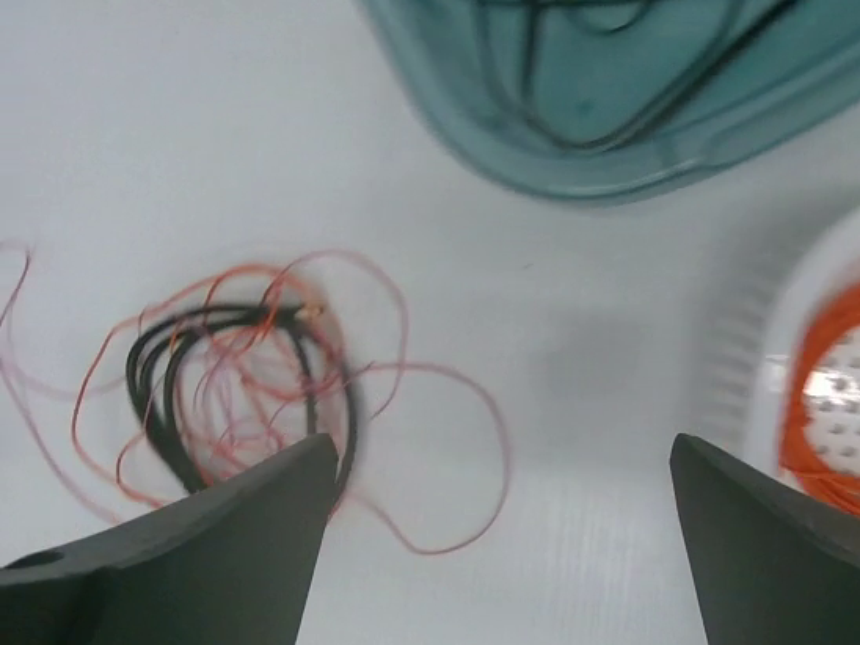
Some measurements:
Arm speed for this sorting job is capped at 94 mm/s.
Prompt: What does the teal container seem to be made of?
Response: plastic

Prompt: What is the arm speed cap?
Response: The arm speed is capped at 94 mm/s.

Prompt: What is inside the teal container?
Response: dark cable

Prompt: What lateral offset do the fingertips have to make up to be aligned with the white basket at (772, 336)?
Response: 3.8 inches to the right.

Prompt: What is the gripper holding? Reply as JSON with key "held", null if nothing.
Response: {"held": null}

